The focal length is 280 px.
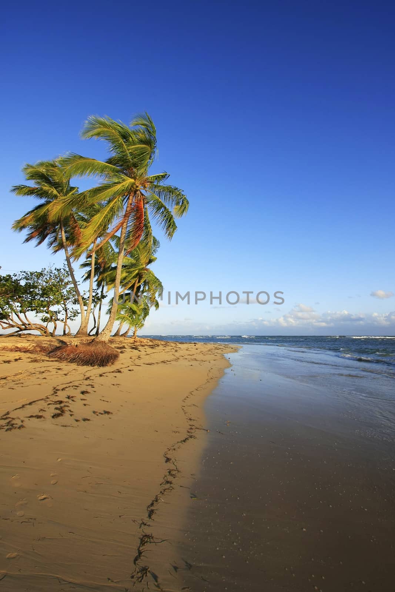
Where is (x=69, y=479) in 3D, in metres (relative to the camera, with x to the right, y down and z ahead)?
(-1.41, 2.02, 3.04)

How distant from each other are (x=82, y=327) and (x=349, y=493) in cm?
1719

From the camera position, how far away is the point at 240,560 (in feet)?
7.12

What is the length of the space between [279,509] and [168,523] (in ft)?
3.74

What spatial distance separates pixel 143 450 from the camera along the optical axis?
13.0 feet

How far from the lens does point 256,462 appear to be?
381 cm

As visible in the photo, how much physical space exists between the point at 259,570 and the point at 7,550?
6.20 ft

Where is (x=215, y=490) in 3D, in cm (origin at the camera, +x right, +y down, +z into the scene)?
(20, 219, 312)

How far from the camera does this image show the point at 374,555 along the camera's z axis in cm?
229

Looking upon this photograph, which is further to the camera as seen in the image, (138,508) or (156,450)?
(156,450)

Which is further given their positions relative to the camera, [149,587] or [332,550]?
[332,550]

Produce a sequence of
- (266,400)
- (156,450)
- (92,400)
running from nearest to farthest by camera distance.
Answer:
(156,450) → (92,400) → (266,400)

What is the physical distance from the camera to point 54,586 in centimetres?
183

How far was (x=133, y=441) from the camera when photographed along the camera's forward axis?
4191 mm

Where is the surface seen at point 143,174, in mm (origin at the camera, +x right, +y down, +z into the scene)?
(-2611, -5853, 13250)

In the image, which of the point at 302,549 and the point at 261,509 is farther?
the point at 261,509

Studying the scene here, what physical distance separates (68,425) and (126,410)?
1.31 metres

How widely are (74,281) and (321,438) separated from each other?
53.1 feet

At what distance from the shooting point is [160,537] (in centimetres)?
236

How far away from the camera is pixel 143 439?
429 cm

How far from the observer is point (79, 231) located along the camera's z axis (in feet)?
59.0

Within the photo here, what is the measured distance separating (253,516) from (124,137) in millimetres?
14964

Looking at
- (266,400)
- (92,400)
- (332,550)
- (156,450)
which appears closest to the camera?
(332,550)
